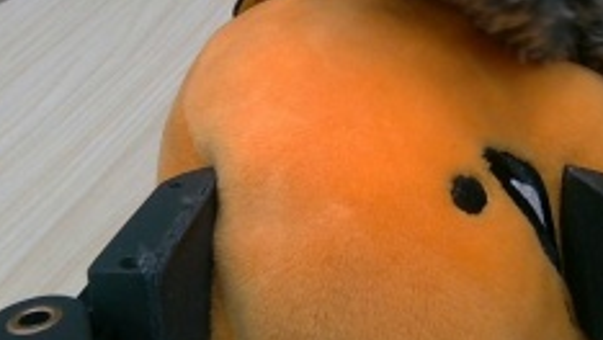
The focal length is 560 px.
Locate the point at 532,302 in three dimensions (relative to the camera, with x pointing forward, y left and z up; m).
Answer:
(0.075, -0.032, -0.018)

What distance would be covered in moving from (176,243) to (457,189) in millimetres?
39

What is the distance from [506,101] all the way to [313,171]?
3.4 centimetres

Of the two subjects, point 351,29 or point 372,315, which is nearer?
point 372,315

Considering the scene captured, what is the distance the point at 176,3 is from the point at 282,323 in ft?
1.00

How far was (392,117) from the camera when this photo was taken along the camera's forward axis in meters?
0.08

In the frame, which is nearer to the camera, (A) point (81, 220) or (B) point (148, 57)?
(A) point (81, 220)

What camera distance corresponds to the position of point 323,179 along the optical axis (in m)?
0.08

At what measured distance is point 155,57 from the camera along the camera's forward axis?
309mm

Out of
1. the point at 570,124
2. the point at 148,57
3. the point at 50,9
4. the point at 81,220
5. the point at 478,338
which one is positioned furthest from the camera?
the point at 50,9

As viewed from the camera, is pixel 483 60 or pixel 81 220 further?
pixel 81 220

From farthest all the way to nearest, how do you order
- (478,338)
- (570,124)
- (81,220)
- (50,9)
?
(50,9), (81,220), (570,124), (478,338)

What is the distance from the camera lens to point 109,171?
0.25 meters

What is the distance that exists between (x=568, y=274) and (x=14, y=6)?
0.41 meters

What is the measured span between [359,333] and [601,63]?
0.07 meters

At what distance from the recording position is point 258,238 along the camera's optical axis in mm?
81

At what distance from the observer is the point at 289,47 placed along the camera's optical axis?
9.1 centimetres

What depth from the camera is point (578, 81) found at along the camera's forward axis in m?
0.09

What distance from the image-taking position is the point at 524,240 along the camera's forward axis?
0.259ft

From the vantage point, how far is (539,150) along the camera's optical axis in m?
0.09

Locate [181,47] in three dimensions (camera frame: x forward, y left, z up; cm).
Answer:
(31.0, 6.5, 6.7)

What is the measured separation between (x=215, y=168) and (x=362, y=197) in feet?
0.09

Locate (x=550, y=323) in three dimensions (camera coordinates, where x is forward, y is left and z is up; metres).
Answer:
(0.076, -0.035, -0.022)
